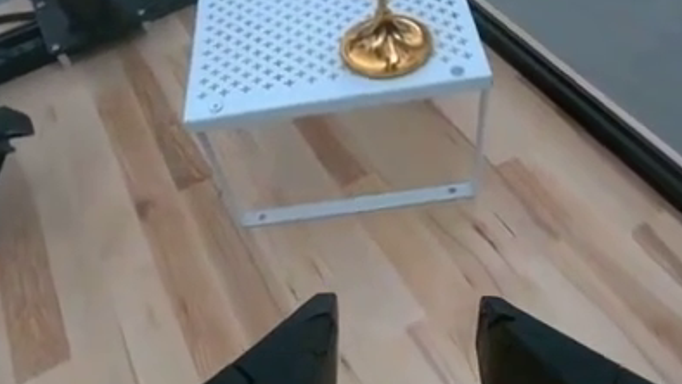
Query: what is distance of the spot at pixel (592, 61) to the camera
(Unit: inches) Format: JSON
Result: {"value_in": 72.4}
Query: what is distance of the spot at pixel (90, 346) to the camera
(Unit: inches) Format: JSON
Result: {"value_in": 17.9}
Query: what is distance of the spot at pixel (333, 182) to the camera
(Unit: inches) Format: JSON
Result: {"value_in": 20.8}
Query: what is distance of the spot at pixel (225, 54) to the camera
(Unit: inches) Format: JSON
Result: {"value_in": 17.3}
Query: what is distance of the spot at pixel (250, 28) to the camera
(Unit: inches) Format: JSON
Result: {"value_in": 18.0}
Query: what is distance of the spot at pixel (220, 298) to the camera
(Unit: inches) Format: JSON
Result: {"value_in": 18.5}
